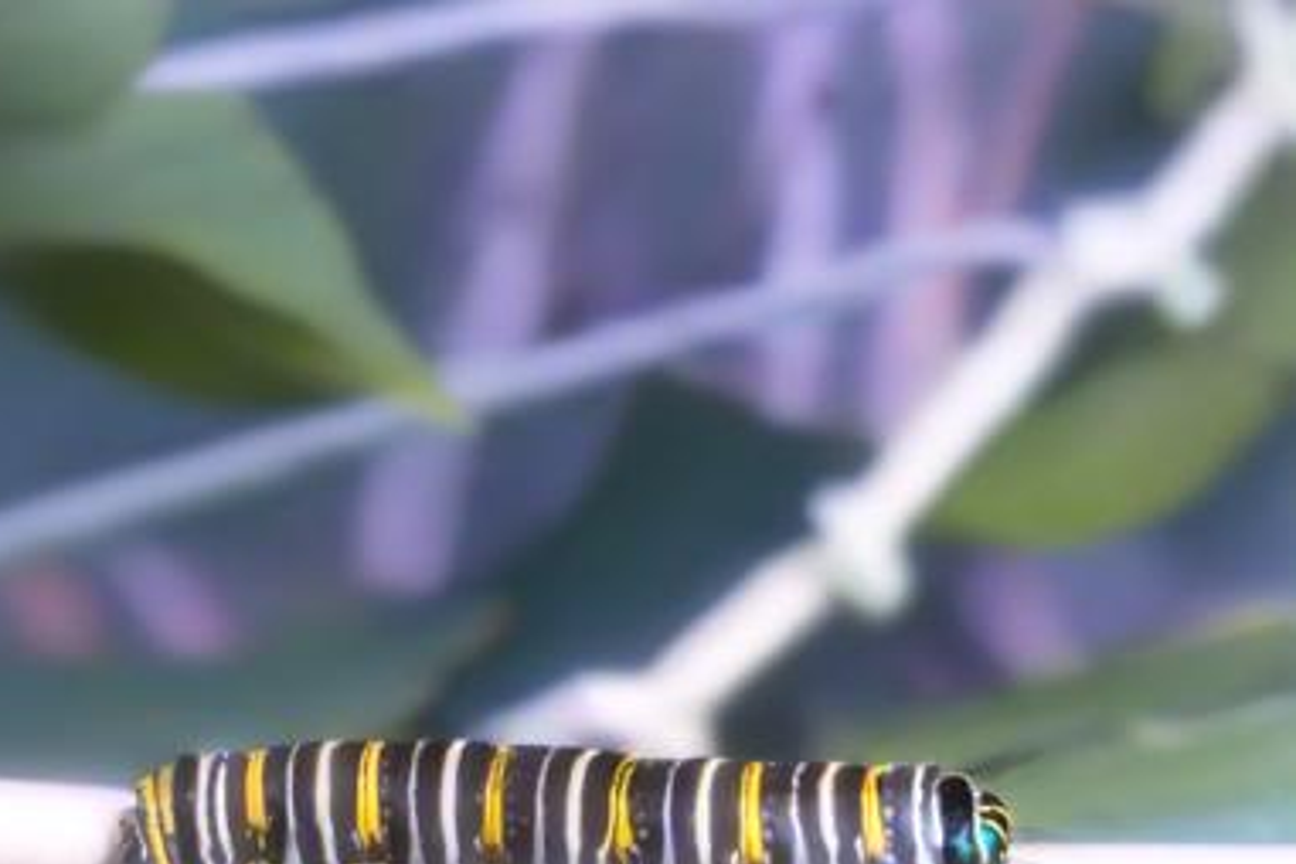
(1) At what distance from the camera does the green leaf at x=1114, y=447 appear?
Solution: 17.8 cm.
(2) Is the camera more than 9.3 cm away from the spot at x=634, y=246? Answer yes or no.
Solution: Yes.
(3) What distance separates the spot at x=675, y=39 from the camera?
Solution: 19.2 cm.
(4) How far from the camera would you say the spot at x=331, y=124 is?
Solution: 18.4 cm.
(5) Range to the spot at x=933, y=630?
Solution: 18.9 cm.
